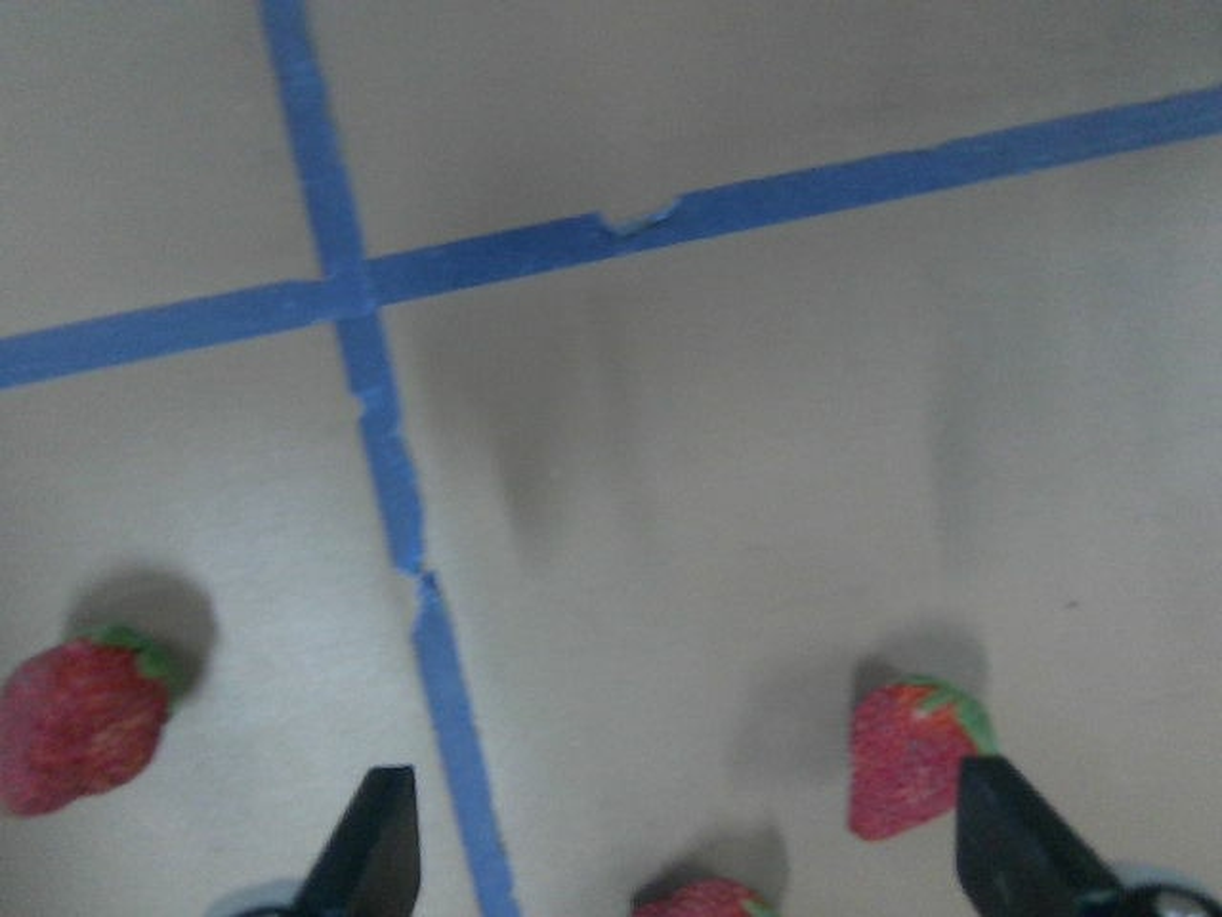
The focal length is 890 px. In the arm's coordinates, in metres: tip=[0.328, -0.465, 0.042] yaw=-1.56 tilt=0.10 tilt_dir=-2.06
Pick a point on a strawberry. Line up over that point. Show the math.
Strawberry: pixel (919, 725)
Spot straight below the gripper: (650, 680)
Offset right in the image ≈ 0.057 m
Offset up in the image ≈ -0.006 m
Image right, in the arm's axes = (cos(yaw), sin(yaw)) = (cos(-1.56), sin(-1.56)) = (0.011, -1.000)
Image up, in the arm's axes = (-sin(yaw), cos(yaw)) = (1.000, 0.011)
Move = offset right * image right + offset up * image up = 0.057 * (0.011, -1.000) + (-0.006) * (1.000, 0.011) = (-0.005, -0.057) m
Goal = tip + move = (0.328, -0.465) + (-0.005, -0.057) = (0.323, -0.522) m
Length of the move = sqrt((-0.005)^2 + (-0.057)^2) = 0.057 m
Already lined up (within 0.02 m)? 0.057 >= 0.02, so no
